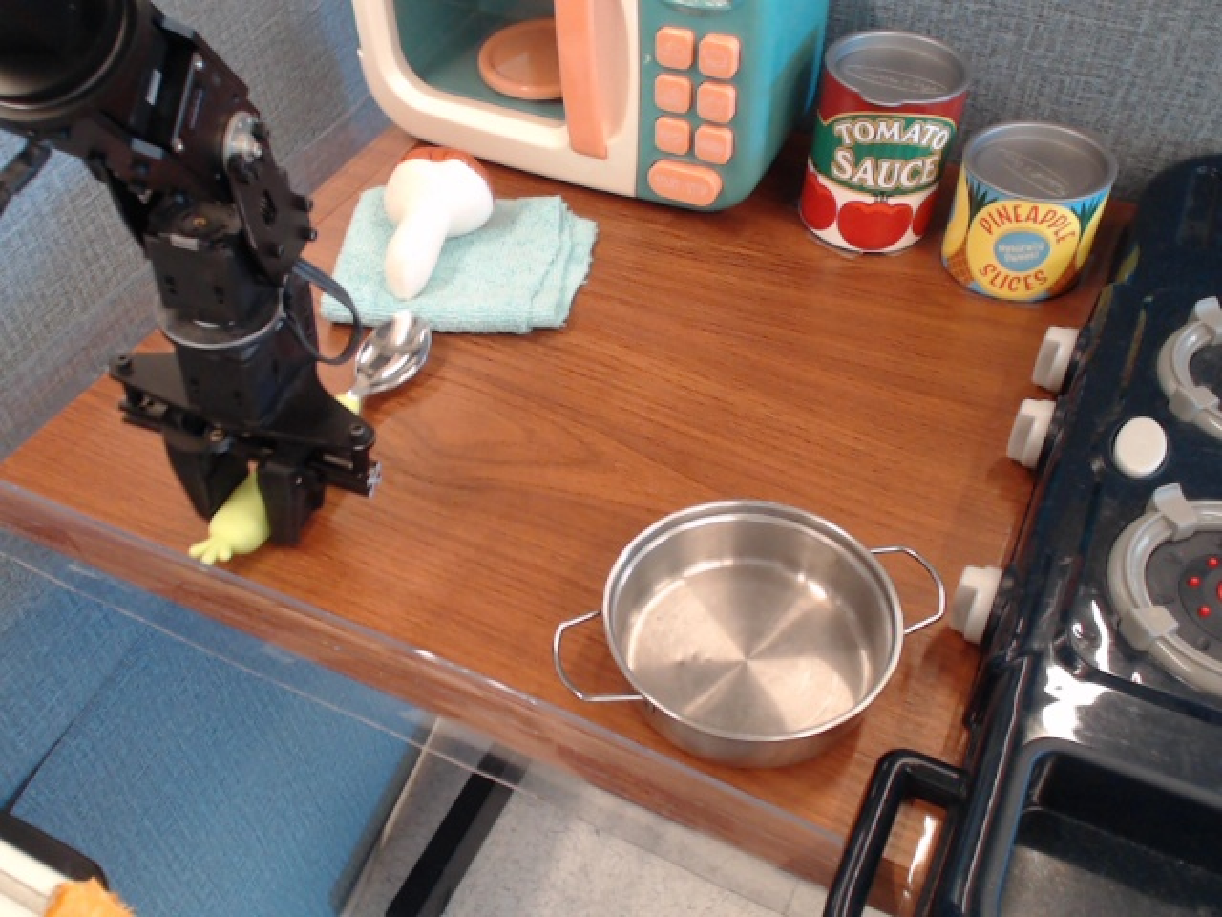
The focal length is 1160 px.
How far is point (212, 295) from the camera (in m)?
0.37
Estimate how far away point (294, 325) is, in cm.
41.3
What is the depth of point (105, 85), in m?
0.26
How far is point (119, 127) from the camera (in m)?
0.29
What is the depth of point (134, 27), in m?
0.26
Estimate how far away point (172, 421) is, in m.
0.43
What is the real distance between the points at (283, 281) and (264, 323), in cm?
1.5
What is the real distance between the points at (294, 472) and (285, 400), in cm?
2.7
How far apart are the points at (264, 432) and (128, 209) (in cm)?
9.0
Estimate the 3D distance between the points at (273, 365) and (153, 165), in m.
0.11
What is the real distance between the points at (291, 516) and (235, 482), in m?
0.05
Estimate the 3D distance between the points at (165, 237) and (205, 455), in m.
0.11
